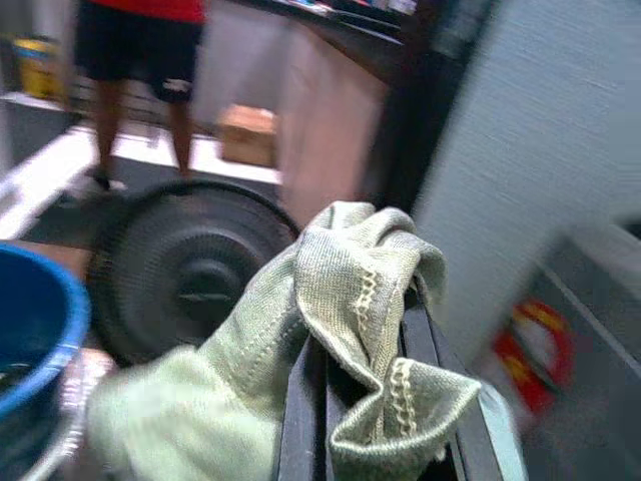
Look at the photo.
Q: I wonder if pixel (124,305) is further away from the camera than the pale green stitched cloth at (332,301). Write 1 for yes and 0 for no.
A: 1
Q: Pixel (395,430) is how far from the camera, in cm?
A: It's 6.2 cm away.
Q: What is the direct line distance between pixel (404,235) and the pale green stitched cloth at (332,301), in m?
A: Roughly 0.032 m.
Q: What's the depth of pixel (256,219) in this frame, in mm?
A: Depth: 543 mm.
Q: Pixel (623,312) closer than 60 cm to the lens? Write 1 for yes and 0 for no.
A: 1
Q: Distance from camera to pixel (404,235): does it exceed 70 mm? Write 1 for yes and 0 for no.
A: 1
